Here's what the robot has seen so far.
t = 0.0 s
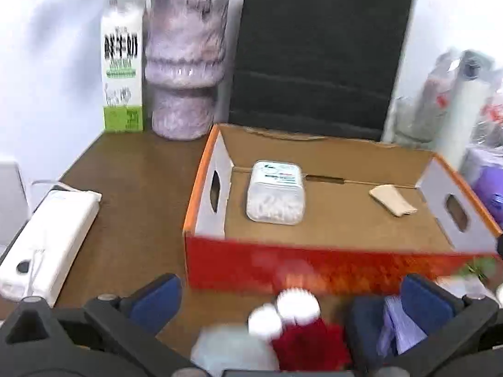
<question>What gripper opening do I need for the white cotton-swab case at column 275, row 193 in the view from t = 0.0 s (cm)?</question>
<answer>6.6 cm</answer>
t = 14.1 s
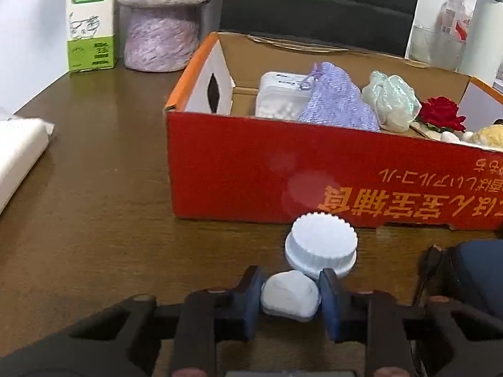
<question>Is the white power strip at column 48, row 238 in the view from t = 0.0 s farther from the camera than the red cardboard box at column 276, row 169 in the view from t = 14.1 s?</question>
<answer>yes</answer>
